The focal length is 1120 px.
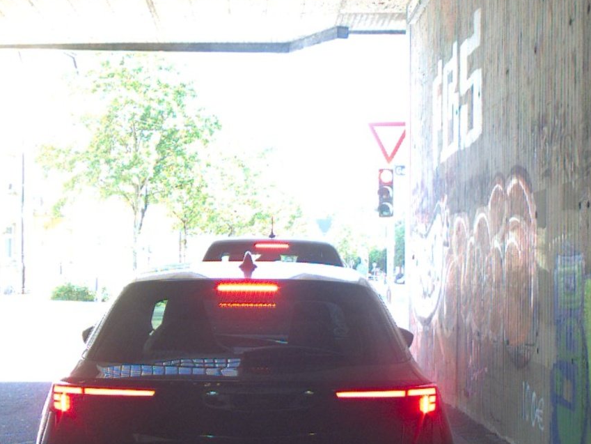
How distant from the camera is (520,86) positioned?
9.41 m

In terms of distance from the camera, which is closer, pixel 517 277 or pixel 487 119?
pixel 517 277

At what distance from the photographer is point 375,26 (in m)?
16.7

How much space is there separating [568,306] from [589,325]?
47 centimetres

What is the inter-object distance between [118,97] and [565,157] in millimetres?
46430

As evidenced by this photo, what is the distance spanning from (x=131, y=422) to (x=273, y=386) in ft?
1.86

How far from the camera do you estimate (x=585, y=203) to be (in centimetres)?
751

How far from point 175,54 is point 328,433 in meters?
13.9

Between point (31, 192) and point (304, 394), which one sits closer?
point (304, 394)

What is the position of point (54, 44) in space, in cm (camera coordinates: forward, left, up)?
(1757, 374, 261)

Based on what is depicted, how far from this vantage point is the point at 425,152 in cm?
1441

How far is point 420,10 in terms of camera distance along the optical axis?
572 inches

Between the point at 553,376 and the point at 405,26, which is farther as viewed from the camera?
the point at 405,26

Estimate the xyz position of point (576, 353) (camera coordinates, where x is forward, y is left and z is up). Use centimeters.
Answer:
(774, -194, -86)

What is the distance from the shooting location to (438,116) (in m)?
13.6

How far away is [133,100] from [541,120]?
1801 inches

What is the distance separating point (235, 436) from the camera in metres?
4.40

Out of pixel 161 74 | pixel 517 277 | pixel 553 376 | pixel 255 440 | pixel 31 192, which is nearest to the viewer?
pixel 255 440

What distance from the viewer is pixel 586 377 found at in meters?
7.50

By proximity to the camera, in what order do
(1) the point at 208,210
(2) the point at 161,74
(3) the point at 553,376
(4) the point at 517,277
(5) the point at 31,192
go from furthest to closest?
(1) the point at 208,210
(5) the point at 31,192
(2) the point at 161,74
(4) the point at 517,277
(3) the point at 553,376

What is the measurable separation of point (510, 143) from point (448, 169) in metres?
3.02

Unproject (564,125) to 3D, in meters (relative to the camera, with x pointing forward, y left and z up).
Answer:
(8.06, -1.93, 0.66)

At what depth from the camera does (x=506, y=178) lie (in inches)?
390
